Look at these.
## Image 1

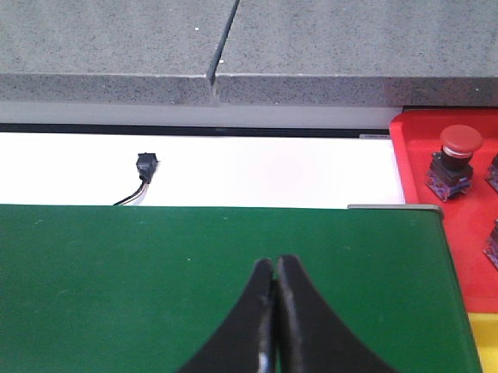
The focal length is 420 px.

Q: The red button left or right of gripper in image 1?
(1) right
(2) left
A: 1
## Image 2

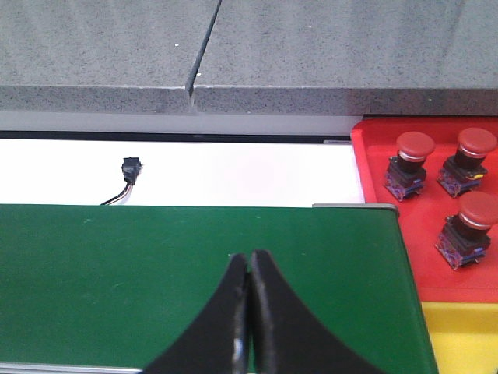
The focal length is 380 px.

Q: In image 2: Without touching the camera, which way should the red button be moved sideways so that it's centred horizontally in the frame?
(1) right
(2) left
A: 2
